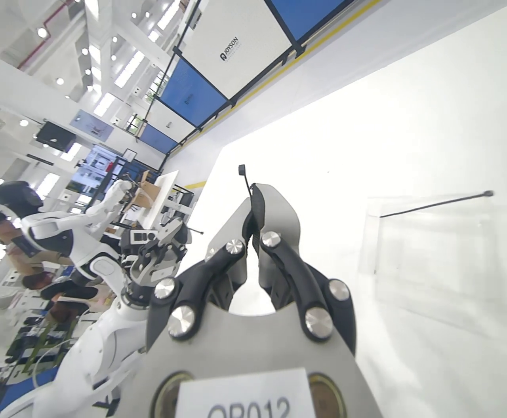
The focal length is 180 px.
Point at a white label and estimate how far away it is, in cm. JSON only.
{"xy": [273, 394], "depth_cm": 4.3}
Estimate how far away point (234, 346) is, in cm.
5.3
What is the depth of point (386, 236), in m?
0.229
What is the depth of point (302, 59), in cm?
191.8
